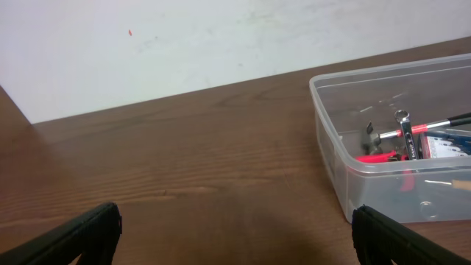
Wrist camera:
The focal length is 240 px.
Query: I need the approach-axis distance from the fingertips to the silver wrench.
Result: Around 23.7 cm.
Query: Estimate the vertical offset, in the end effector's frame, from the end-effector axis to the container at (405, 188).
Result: 6.1 cm down.
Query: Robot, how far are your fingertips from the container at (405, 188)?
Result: Around 18.4 cm.
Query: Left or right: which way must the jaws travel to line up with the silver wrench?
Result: Right.
